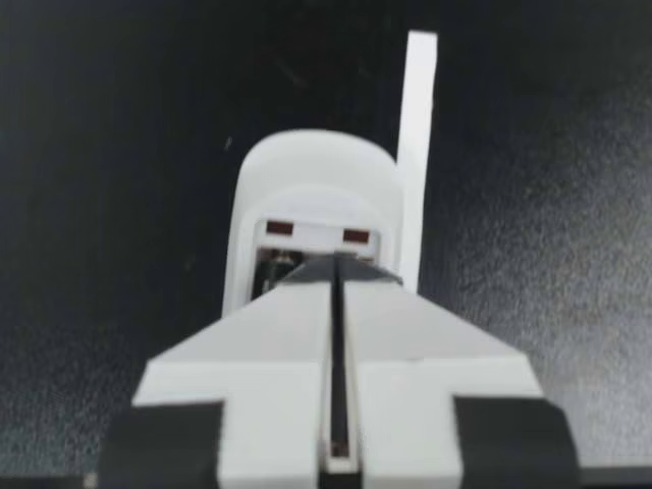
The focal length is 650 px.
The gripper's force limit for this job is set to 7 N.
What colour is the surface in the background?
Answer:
The surface is black or very dark grey.
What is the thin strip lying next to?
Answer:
It is lying next to a rounded plastic object with a rectangular opening.
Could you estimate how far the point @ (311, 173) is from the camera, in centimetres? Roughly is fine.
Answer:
Seen from the camera, the point @ (311, 173) lies at a depth of 16 centimetres.
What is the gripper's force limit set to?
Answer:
7 N
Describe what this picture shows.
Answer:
A two-fingered gripper reaches over a white, rounded plastic object with a rectangular opening and a thin strip beside it, all on a dark surface.
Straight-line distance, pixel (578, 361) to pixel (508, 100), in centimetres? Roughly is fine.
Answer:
Taking depth into account, pixel (578, 361) and pixel (508, 100) are 8 centimetres apart.
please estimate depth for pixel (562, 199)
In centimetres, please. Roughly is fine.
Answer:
Along the camera's viewing axis, pixel (562, 199) is 19 centimetres out.
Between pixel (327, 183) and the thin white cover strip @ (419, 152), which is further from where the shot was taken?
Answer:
Of the pair the thin white cover strip @ (419, 152) and pixel (327, 183), the one farther out is the thin white cover strip @ (419, 152).
